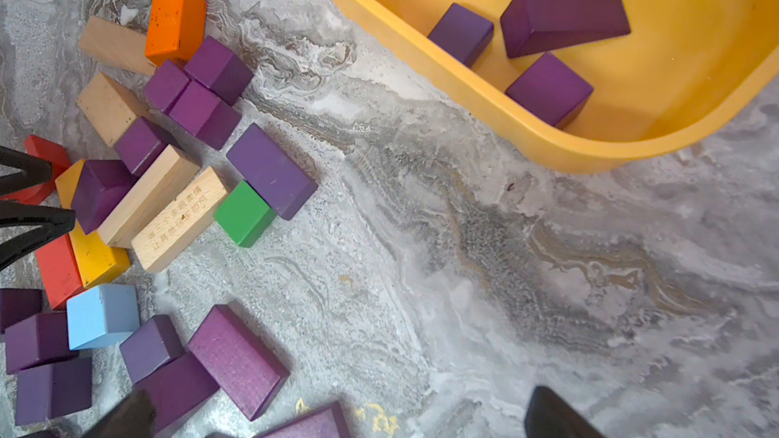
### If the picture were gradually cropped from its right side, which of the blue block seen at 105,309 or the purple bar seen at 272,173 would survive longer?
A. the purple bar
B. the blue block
B. the blue block

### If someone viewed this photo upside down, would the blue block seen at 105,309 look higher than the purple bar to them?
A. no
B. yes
B. yes

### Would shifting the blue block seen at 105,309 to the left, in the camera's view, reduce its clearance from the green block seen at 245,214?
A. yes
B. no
B. no

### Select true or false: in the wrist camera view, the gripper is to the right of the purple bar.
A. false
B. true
B. true

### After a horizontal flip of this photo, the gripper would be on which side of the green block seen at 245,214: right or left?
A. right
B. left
B. left

